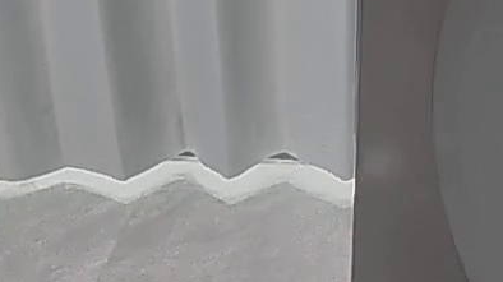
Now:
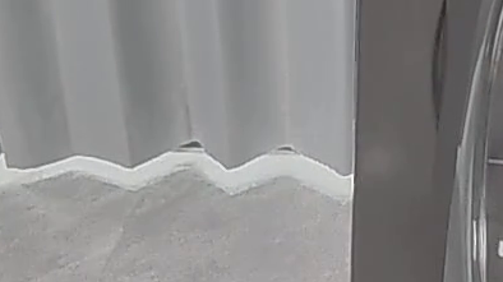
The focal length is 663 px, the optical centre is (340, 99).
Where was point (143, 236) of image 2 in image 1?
[137, 249]
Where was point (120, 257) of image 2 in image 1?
[114, 271]
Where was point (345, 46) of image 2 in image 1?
[345, 54]
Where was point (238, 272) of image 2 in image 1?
out of view
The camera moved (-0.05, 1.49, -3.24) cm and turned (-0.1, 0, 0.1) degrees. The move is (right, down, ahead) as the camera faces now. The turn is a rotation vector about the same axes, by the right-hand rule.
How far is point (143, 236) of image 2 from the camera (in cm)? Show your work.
In image 1: (137, 249)
Lens distortion: too large to triangulate
Estimated depth: about 110.2 cm
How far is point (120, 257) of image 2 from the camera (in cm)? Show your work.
In image 1: (114, 271)
Lens distortion: too large to triangulate
Estimated depth: about 104.7 cm
